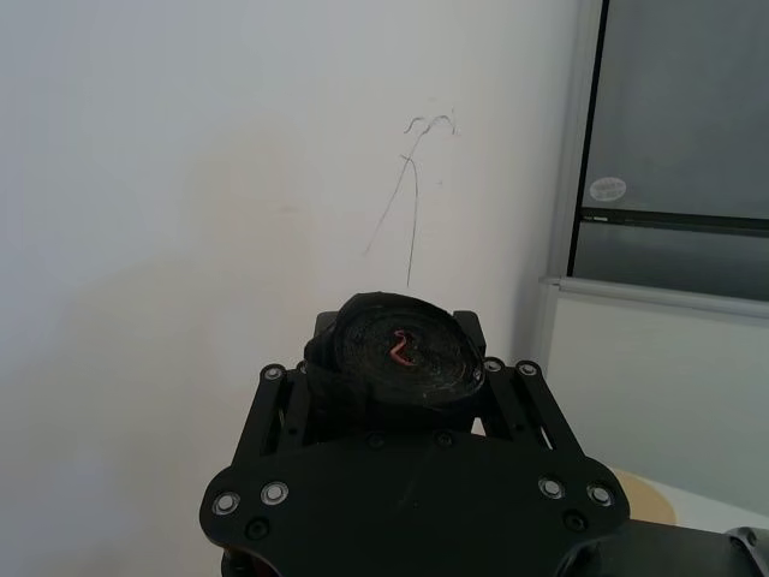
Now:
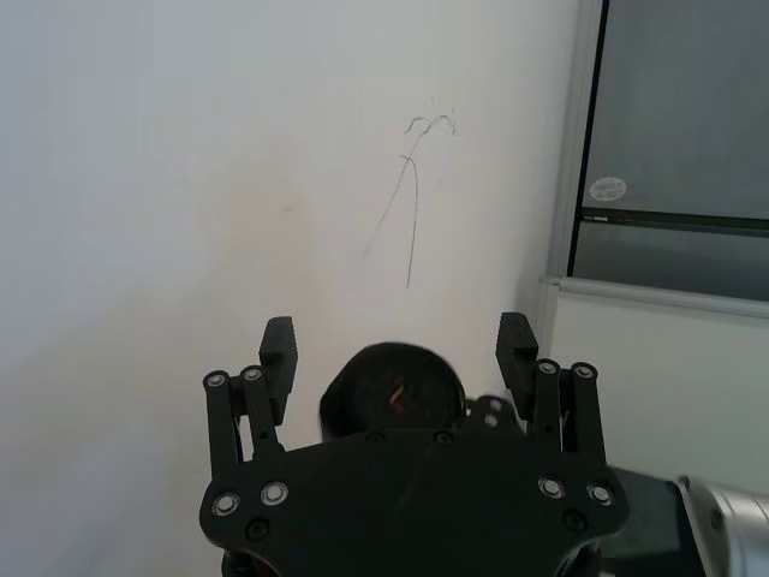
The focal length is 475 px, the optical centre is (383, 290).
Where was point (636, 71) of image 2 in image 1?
[636, 71]
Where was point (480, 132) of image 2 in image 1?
[479, 132]
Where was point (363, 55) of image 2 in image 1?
[362, 55]
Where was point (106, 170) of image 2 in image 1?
[103, 170]
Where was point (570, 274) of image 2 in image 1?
[570, 274]
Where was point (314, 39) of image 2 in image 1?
[313, 38]
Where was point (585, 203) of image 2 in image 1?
[585, 203]
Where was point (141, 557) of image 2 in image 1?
[139, 559]
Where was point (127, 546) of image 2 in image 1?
[126, 548]
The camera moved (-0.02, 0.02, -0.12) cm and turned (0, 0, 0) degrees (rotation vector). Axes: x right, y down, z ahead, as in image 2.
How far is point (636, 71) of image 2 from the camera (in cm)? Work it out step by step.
Match in image 1: (636, 71)
Lens distortion: small
Without the rotation = (636, 71) rotated by (0, 0, 0) degrees = (636, 71)
Shift in x = 636 - 636 = 0 px, too small to triangulate
Depth ≈ 95.7 cm
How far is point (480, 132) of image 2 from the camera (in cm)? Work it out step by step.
Match in image 1: (479, 132)
Lens distortion: small
Without the rotation = (479, 132) rotated by (0, 0, 0) degrees = (479, 132)
Shift in x = 479 - 480 = -1 px, too small to triangulate
Depth ≈ 54.4 cm
